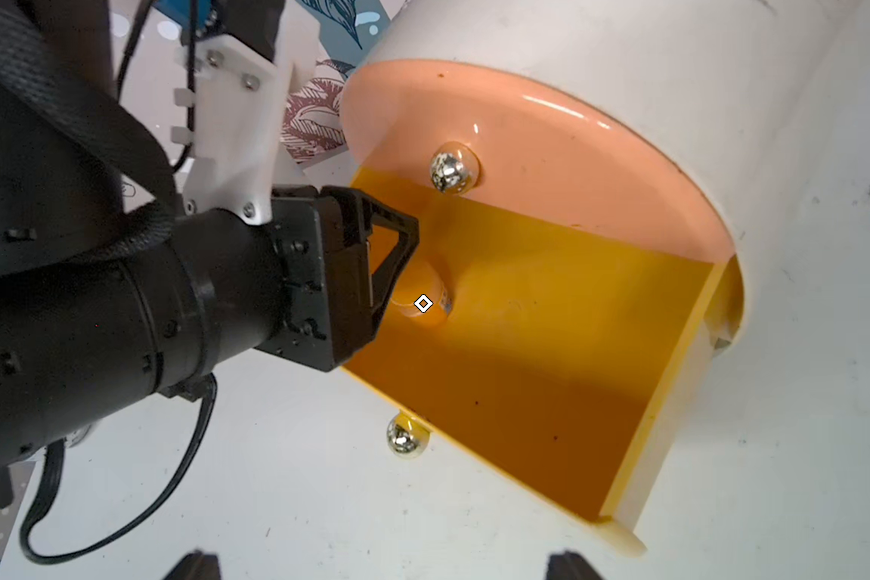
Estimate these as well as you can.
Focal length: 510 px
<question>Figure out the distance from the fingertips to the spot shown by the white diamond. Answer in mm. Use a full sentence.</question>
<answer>The gap between the jaw tips and the spot shown by the white diamond is about 234 millimeters.</answer>
